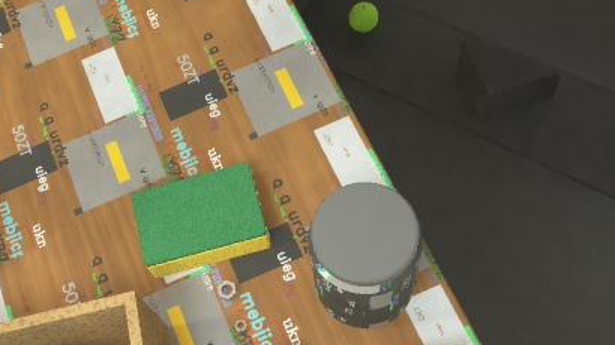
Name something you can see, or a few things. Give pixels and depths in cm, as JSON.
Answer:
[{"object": "jar", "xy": [365, 254], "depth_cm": 59.8}]

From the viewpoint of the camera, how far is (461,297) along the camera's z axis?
4.758 feet

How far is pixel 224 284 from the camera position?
0.73 meters

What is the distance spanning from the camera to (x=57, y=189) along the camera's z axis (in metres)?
0.79

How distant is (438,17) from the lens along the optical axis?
1323 millimetres

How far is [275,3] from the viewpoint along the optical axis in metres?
0.86
